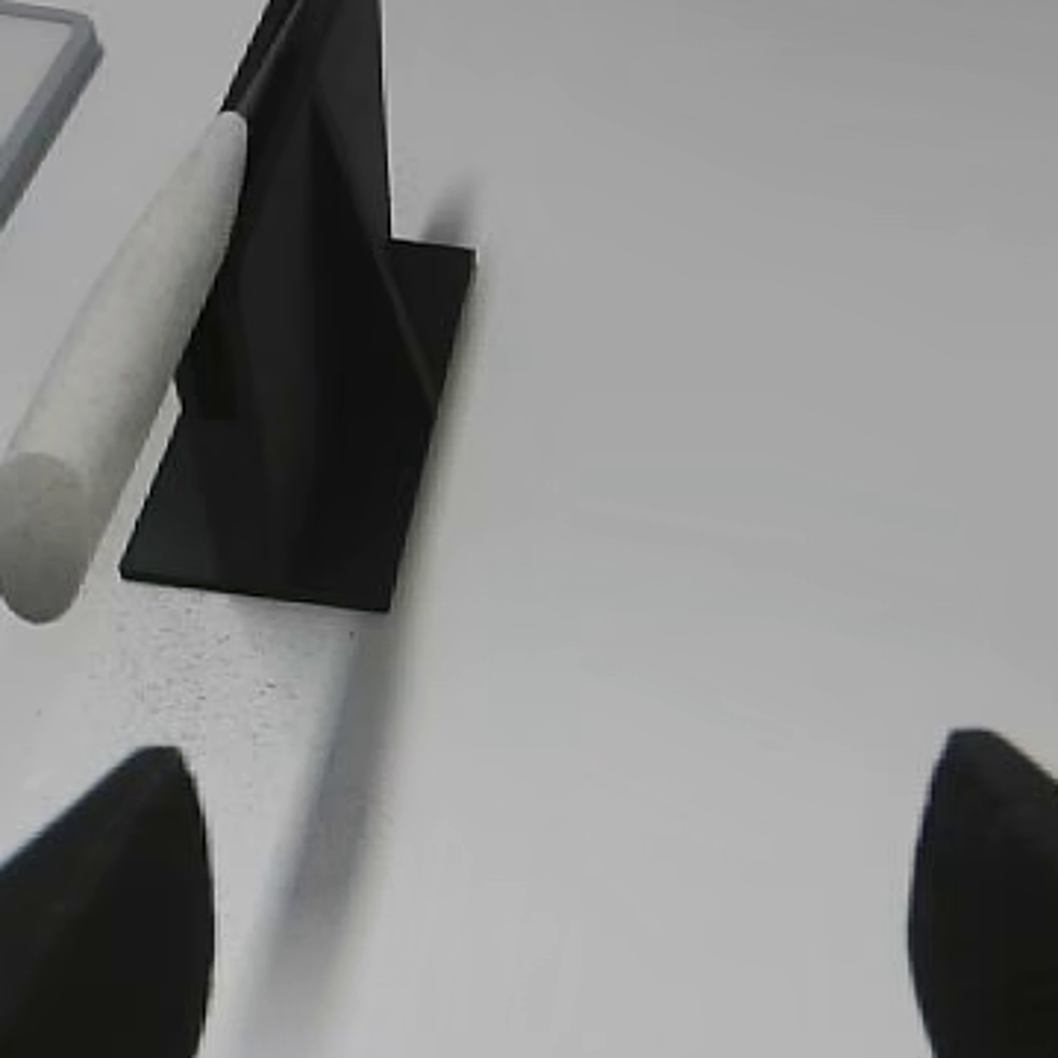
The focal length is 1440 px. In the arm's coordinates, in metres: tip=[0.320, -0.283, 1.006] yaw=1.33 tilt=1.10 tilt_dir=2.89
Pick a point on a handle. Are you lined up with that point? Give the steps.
Handle: pixel (127, 357)
Spot straight below the gripper: below the image
Gap right in the image ≈ -0.081 m
Gap up in the image ≈ 0.149 m
Image right, in the arm's axes = (cos(yaw), sin(yaw)) = (cos(1.33), sin(1.33)) = (0.238, 0.971)
Image up, in the arm's axes = (-sin(yaw), cos(yaw)) = (-0.971, 0.238)
Move = gap right * image right + gap up * image up = -0.081 * (0.238, 0.971) + 0.149 * (-0.971, 0.238) = (-0.164, -0.043) m
Goal = tip + move = (0.320, -0.283) + (-0.164, -0.043) = (0.156, -0.326) m
Distance to move = sqrt((-0.164)^2 + (-0.043)^2) = 0.170 m
Lined up (within 0.02 m)? 0.170 >= 0.02, so no
